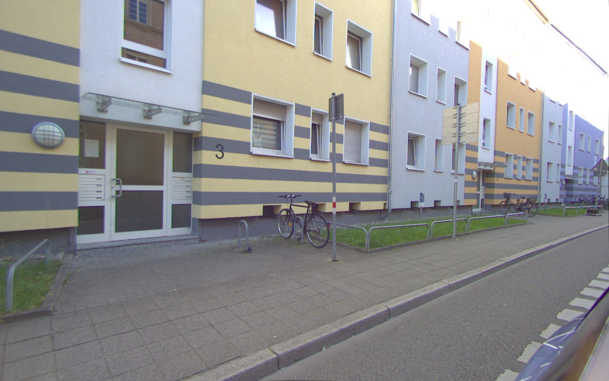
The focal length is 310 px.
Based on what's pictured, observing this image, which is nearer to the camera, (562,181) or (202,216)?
(202,216)

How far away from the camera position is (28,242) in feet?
15.9

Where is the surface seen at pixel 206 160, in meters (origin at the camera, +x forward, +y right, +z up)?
(6.60, -1.96, 0.53)

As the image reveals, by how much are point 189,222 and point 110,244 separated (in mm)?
1594

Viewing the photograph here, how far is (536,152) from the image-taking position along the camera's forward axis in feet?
66.5

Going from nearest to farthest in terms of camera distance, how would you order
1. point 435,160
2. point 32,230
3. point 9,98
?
point 9,98 < point 32,230 < point 435,160

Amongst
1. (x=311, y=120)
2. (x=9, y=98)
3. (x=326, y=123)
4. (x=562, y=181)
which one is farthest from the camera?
(x=562, y=181)

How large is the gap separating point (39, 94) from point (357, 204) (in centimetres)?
816

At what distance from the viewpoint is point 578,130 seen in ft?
82.2

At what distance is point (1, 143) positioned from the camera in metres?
4.53

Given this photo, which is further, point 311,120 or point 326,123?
point 326,123

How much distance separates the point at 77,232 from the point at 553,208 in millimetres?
24471

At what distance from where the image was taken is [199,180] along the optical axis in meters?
6.60

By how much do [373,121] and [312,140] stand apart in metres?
2.33

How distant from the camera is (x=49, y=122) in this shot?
4.83m

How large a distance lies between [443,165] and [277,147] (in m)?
8.22

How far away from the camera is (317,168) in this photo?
8.71m

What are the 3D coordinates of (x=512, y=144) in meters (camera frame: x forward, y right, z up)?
(17.67, 11.90, 2.25)

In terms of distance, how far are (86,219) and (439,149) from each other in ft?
41.7

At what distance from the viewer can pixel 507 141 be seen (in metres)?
17.2

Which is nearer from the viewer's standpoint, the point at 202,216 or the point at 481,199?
the point at 202,216

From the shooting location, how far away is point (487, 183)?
55.3ft

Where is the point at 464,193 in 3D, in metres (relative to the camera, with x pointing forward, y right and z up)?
(14.30, 7.43, -0.30)
